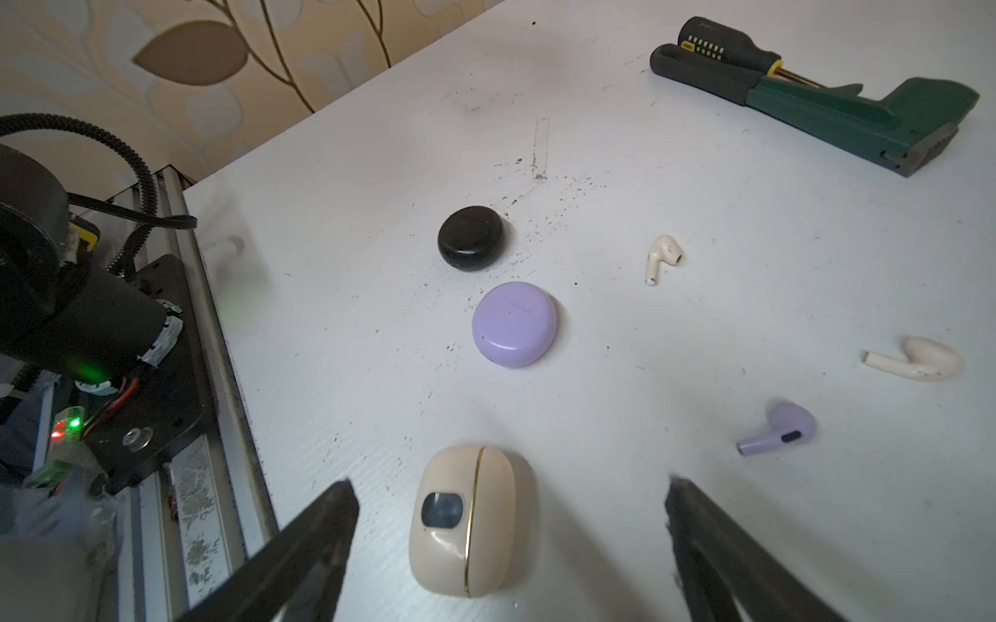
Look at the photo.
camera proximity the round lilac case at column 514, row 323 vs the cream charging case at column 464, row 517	cream charging case
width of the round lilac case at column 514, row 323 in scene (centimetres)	4.9
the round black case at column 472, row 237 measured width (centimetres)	4.8
